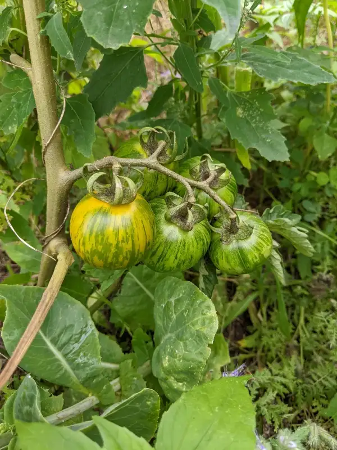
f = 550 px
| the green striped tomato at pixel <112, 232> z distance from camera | 34.5 cm |
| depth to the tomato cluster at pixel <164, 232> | 38.1 cm |
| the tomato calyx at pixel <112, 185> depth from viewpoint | 34.8 cm |
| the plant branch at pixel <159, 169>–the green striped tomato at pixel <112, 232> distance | 5.2 cm |
